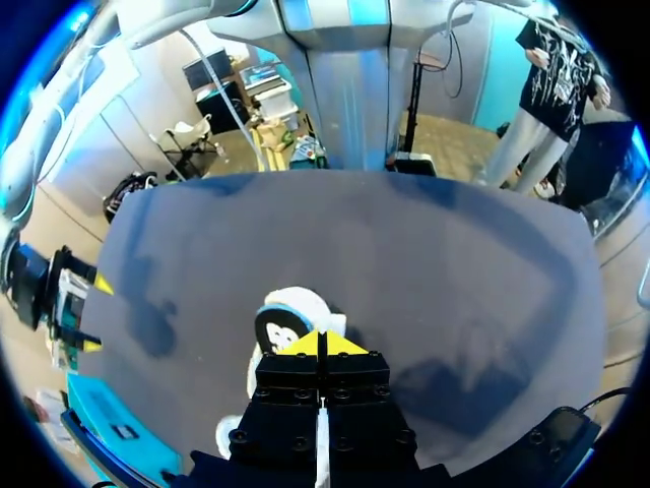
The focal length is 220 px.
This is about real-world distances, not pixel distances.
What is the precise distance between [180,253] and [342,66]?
0.599 meters

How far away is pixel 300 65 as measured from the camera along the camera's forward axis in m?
0.458

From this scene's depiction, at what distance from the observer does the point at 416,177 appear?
0.383m

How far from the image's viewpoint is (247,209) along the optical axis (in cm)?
40.9

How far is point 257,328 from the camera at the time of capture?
0.641 feet

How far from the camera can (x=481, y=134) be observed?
1525mm

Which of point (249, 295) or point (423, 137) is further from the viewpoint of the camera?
point (423, 137)

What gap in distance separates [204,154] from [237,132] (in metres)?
0.441

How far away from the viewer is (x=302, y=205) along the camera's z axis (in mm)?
390

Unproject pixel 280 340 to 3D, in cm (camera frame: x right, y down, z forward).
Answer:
(-4.2, 9.0, 19.6)

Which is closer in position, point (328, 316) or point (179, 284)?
point (328, 316)

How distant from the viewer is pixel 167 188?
517mm

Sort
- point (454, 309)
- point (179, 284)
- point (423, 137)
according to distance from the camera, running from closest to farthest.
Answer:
point (454, 309), point (179, 284), point (423, 137)

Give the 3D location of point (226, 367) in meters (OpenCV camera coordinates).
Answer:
(-0.151, 0.186, 0.276)

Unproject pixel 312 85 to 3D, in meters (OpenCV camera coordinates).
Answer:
(-0.035, -0.508, 0.530)

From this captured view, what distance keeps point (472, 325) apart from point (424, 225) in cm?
18.4

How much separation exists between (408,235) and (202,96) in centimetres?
254.7

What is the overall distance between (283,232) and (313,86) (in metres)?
0.505

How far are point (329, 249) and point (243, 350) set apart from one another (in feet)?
0.689

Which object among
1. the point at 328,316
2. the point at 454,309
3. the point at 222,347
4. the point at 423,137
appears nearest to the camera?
the point at 328,316

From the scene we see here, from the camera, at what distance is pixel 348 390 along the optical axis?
70 millimetres

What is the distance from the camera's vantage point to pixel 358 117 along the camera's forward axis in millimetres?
551
